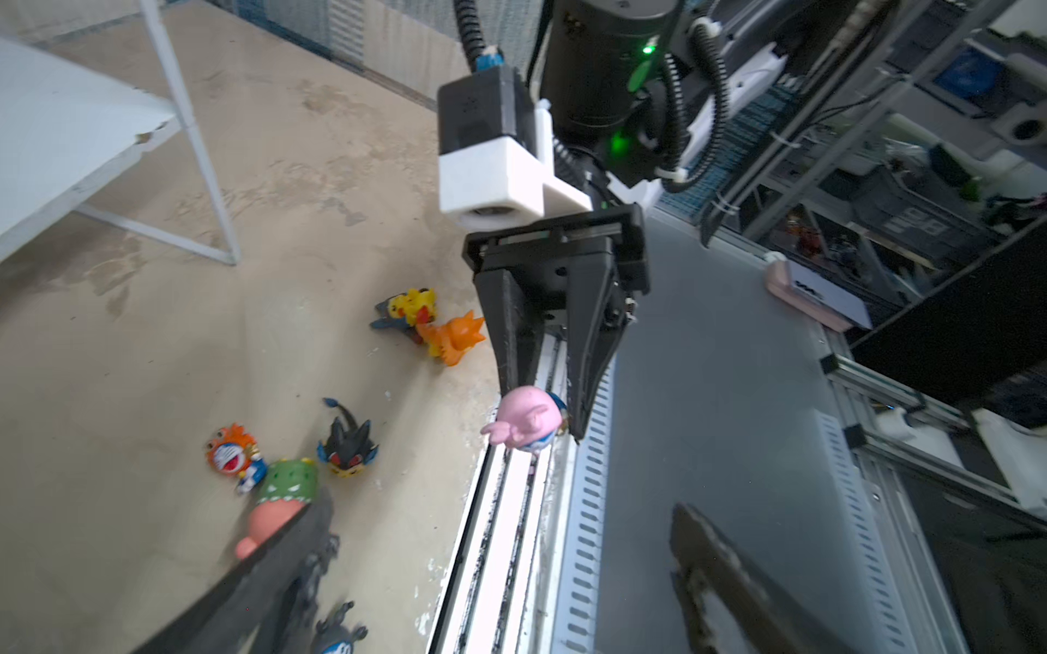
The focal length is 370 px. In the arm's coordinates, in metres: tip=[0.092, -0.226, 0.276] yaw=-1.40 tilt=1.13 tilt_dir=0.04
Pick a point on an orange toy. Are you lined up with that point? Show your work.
Orange toy: at (453, 337)
Spot straight below the gripper: (413, 585)
Offset right in the picture ≈ 0.013 m
Offset up in the picture ≈ 0.208 m
Picture right, in the arm's axes = (cos(yaw), sin(yaw)) = (cos(-1.40), sin(-1.40)) = (0.170, -0.985)
Picture up, in the arm's axes = (-sin(yaw), cos(yaw)) = (0.985, 0.170)
Move = offset right × picture right + offset up × picture up = 0.013 × (0.170, -0.985) + 0.208 × (0.985, 0.170) = (0.207, 0.023) m
Goal = tip + move = (0.092, -0.226) + (0.207, 0.023) = (0.299, -0.203) m
Distance to move = √(0.207² + 0.023²) = 0.208 m
Lined up (within 0.02 m)? 0.208 ≥ 0.02, so no
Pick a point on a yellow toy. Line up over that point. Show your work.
Yellow toy: at (410, 306)
Spot straight below the gripper: (413, 585)
Offset right in the picture ≈ -0.037 m
Offset up in the picture ≈ 0.231 m
Picture right, in the arm's axes = (cos(yaw), sin(yaw)) = (cos(-1.40), sin(-1.40)) = (0.170, -0.985)
Picture up, in the arm's axes = (-sin(yaw), cos(yaw)) = (0.985, 0.170)
Move = offset right × picture right + offset up × picture up = -0.037 × (0.170, -0.985) + 0.231 × (0.985, 0.170) = (0.221, 0.076) m
Goal = tip + move = (0.092, -0.226) + (0.221, 0.076) = (0.313, -0.150) m
Distance to move = √(0.221² + 0.076²) = 0.234 m
Lined up already (within 0.02 m)? 0.234 ≥ 0.02, so no
